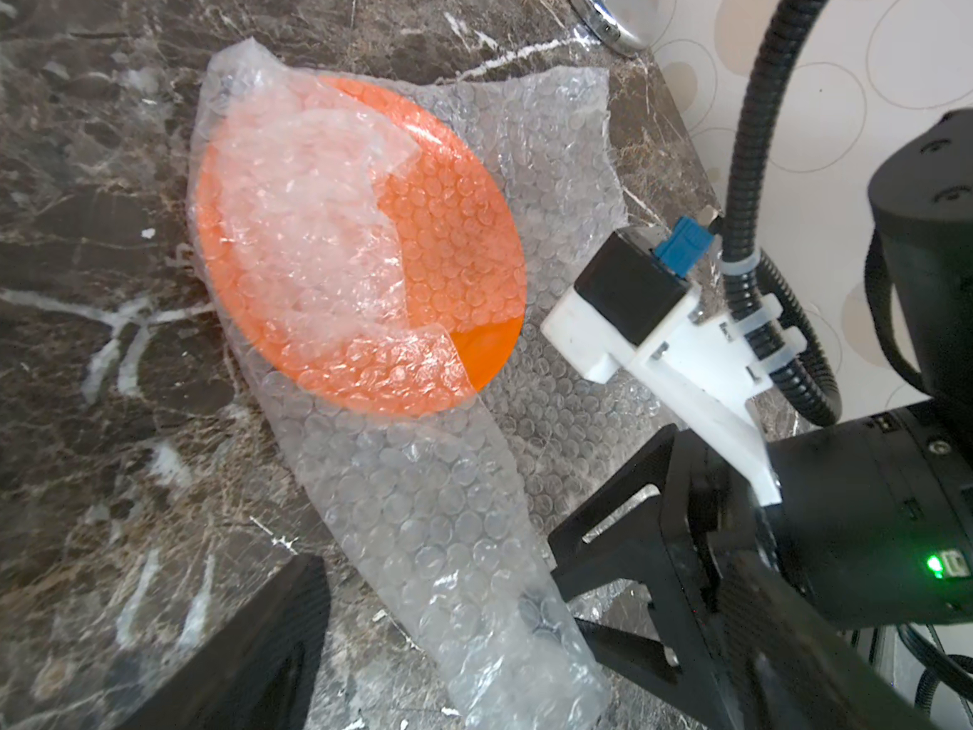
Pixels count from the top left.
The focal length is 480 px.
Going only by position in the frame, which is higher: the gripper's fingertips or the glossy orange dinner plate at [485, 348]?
The glossy orange dinner plate at [485, 348] is higher in the frame.
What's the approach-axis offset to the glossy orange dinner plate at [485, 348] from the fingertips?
Around 13.9 cm to go.
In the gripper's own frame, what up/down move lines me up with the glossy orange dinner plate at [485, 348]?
It's 3.4 cm down.
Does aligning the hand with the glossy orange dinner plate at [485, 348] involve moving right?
No.
